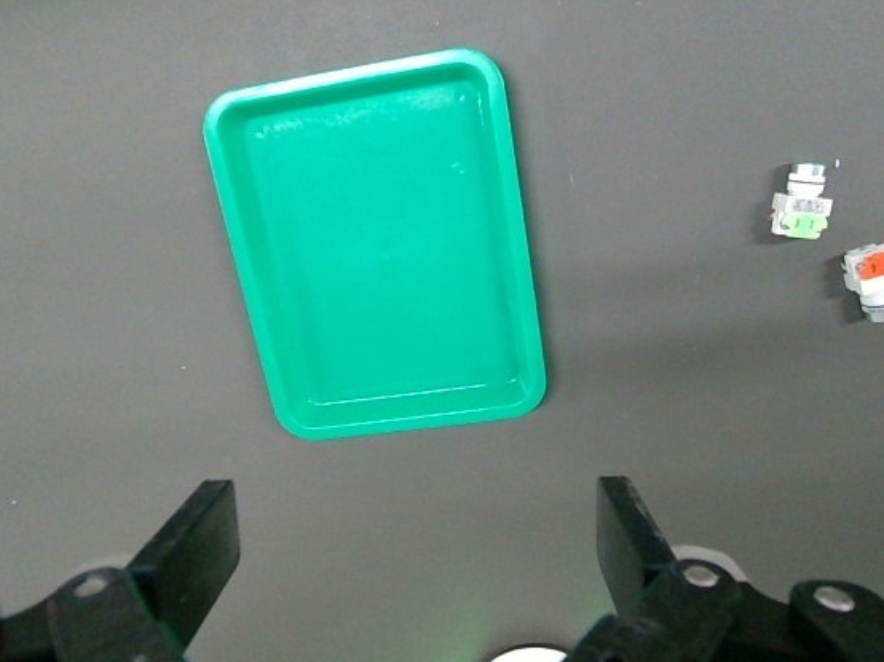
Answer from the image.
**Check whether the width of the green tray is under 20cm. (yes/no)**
No

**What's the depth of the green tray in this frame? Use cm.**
56.5cm

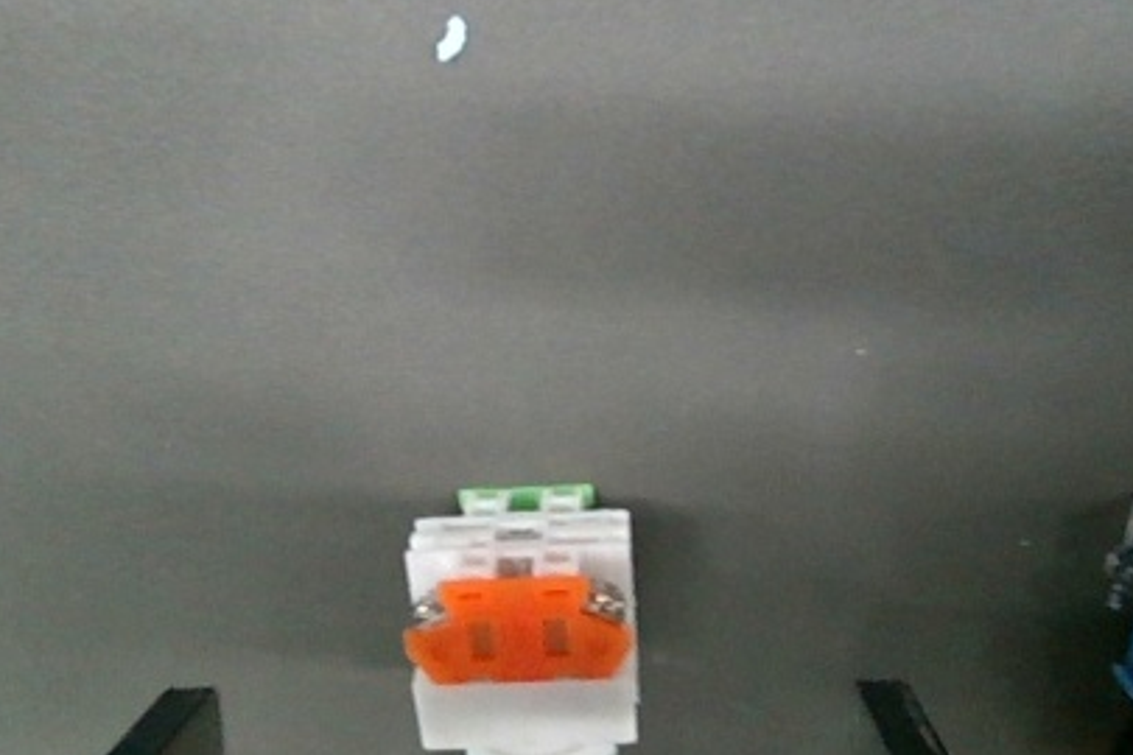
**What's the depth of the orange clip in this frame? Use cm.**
17.9cm

